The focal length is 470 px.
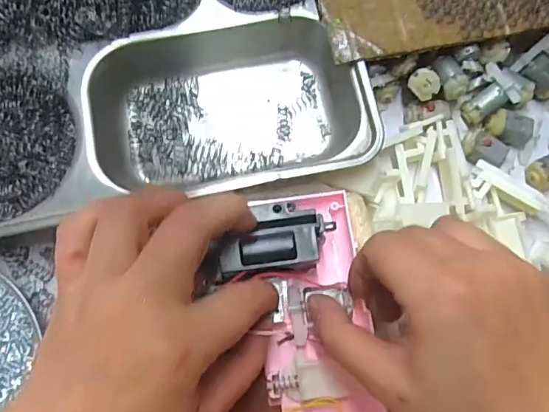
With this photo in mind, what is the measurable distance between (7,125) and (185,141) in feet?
0.343

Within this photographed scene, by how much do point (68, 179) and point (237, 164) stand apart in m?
0.102

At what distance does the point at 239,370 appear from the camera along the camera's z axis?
0.220 m

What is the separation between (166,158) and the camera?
12.04 inches

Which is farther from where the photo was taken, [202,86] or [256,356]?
[202,86]

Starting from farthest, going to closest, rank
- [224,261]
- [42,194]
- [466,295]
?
1. [42,194]
2. [224,261]
3. [466,295]

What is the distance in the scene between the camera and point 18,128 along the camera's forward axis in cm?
28.0

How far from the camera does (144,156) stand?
11.95 inches

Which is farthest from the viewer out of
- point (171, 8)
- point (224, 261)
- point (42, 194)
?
point (171, 8)

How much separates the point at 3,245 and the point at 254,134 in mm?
176

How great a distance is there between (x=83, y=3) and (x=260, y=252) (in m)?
0.190

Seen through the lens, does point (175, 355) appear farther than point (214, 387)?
No

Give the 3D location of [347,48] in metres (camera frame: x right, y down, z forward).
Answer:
(0.044, -0.094, 0.283)

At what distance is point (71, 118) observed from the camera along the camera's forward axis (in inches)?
11.07

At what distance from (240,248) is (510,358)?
12.5 centimetres

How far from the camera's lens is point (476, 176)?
0.302 meters

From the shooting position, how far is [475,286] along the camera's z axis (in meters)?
0.180

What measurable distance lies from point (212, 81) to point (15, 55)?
119mm

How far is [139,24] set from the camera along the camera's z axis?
29.3 centimetres

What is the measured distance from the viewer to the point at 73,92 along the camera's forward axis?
28.3cm

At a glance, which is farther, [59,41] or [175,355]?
[59,41]

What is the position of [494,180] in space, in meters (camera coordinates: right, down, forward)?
(0.140, -0.016, 0.300)

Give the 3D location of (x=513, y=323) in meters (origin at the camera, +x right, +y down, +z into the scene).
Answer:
(0.091, 0.045, 0.179)
